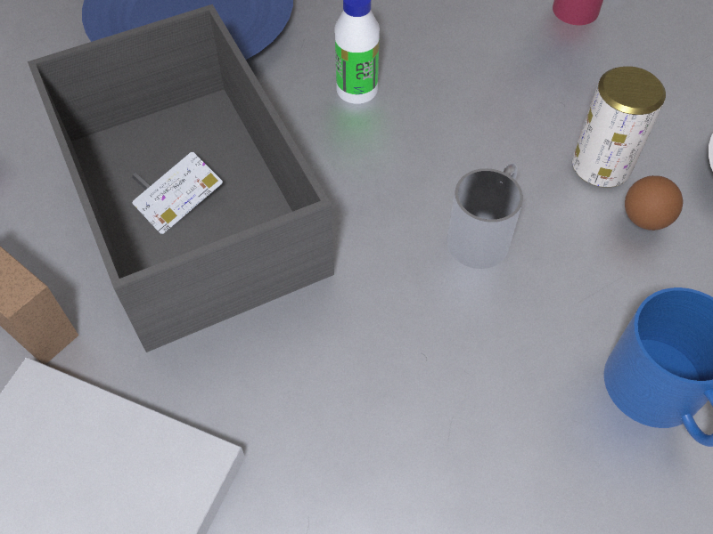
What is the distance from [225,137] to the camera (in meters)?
0.899

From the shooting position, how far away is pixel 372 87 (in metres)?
0.920

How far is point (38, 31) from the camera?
1.000 meters

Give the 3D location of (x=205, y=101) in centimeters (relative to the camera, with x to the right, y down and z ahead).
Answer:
(-17.9, -19.7, 93.0)

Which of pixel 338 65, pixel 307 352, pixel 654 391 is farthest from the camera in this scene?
pixel 338 65

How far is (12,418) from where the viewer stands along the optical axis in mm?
689

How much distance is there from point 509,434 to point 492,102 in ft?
1.352

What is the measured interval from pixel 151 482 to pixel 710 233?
2.007 feet

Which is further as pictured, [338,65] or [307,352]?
[338,65]

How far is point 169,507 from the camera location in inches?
25.48

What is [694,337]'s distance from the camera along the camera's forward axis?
723 mm

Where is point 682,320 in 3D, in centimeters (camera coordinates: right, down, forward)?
(29.7, 4.9, 71.7)

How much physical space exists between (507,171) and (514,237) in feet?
0.262

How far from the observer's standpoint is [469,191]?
0.794m

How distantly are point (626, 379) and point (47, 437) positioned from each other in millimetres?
506

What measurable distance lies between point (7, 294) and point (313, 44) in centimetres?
49.7

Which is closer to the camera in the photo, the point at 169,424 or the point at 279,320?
the point at 169,424

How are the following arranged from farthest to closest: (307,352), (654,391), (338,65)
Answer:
(338,65) > (307,352) > (654,391)

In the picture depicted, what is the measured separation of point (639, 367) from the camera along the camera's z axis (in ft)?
2.172

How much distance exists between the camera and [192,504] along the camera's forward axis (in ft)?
2.128

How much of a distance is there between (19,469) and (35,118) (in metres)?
0.438

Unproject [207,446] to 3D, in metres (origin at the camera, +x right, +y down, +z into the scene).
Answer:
(-0.128, 0.154, 0.675)

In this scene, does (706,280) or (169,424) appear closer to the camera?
(169,424)
